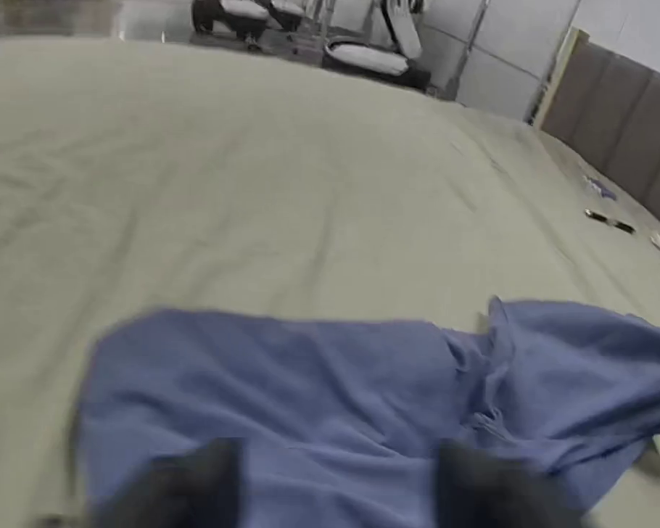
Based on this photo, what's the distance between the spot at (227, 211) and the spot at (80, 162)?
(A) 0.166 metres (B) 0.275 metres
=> (A) 0.166 metres
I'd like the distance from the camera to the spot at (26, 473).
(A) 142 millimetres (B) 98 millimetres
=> (A) 142 millimetres
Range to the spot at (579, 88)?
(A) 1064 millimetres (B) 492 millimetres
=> (A) 1064 millimetres
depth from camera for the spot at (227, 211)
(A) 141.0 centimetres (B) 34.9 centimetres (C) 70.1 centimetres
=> (B) 34.9 centimetres
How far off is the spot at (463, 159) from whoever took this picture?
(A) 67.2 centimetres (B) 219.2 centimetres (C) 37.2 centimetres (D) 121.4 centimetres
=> (A) 67.2 centimetres
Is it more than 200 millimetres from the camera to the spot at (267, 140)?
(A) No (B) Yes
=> (B) Yes
